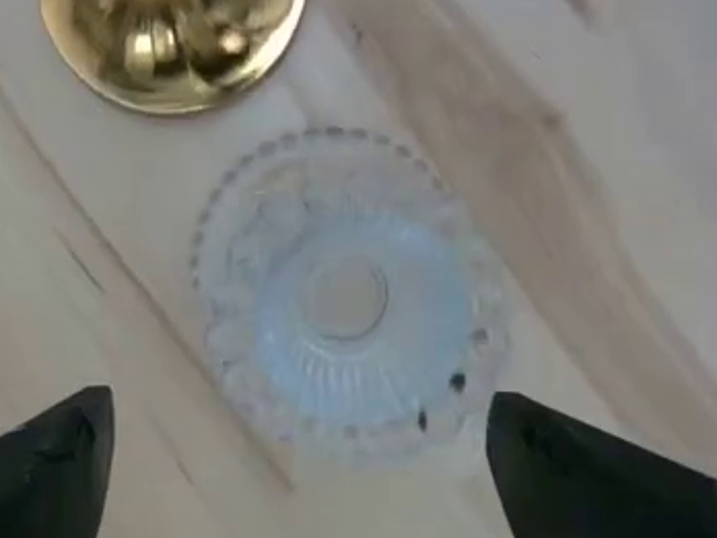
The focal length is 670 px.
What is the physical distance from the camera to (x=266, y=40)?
0.17 m

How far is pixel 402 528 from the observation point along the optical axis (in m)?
0.19

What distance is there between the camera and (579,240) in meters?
0.18

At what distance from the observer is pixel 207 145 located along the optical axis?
17.3 centimetres

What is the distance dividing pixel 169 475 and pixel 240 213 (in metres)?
0.08

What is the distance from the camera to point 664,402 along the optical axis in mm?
190

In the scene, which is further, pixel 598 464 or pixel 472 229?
pixel 472 229

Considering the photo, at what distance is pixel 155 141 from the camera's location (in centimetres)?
17.1

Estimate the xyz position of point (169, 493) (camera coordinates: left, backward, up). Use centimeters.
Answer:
(5.3, -17.9, -6.3)

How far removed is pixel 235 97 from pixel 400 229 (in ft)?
0.18

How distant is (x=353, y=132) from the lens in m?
0.18

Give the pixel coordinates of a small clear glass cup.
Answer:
(347, 316)

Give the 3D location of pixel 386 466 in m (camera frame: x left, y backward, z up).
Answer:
(-0.007, -0.185, -0.054)

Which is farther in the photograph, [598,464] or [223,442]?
[223,442]

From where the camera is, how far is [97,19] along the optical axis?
162 millimetres

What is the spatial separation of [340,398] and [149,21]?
0.359 ft

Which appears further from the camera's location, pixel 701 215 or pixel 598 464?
pixel 701 215

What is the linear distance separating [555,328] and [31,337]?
141 millimetres
